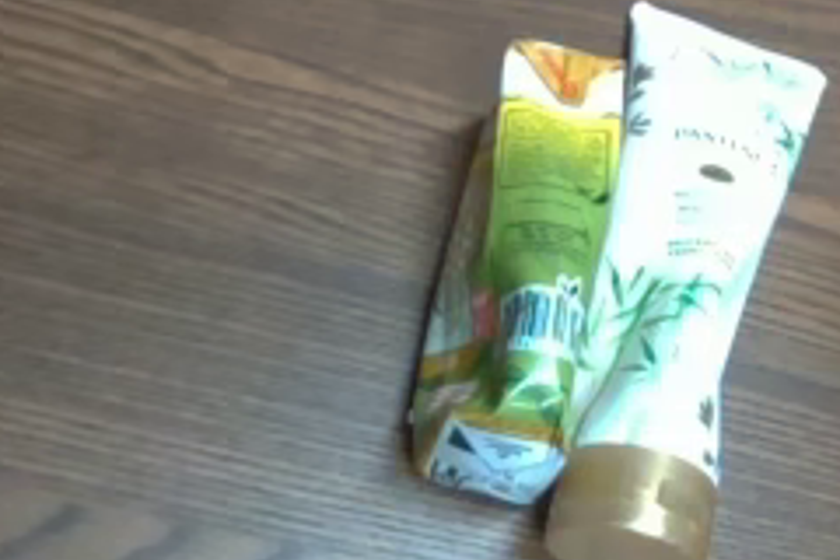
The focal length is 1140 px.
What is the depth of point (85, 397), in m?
0.333
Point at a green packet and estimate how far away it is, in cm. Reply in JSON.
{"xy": [512, 369], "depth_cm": 30.5}
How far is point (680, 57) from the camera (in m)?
0.404
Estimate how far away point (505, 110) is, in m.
0.344
